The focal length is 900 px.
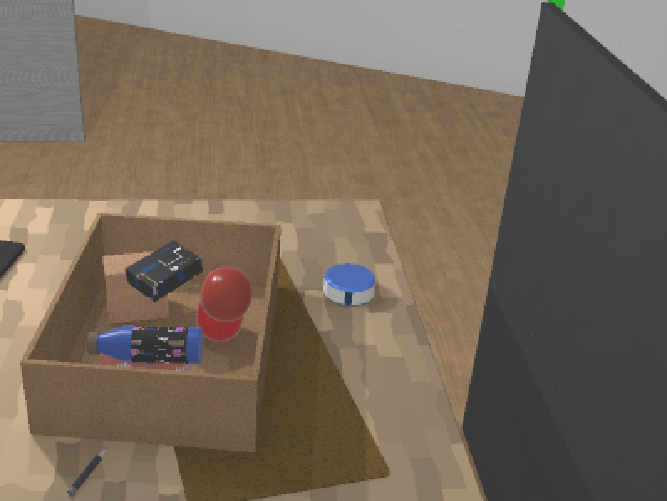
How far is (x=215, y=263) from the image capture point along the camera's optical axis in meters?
1.486

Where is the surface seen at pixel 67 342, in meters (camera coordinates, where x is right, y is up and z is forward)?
(-0.389, -0.135, 1.292)

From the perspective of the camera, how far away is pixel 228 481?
1122 mm

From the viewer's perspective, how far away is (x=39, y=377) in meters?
1.117

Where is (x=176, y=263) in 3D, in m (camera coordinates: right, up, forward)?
(-0.234, -0.020, 1.330)

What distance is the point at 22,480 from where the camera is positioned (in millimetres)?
1098

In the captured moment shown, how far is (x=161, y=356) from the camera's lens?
1.164 m

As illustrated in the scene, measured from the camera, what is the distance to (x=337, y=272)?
150.7cm

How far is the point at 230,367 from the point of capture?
4.311 feet

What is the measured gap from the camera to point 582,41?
4.878ft

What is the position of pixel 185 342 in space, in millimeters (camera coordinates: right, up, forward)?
(-194, -120, 1161)

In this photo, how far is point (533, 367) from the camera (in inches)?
66.91
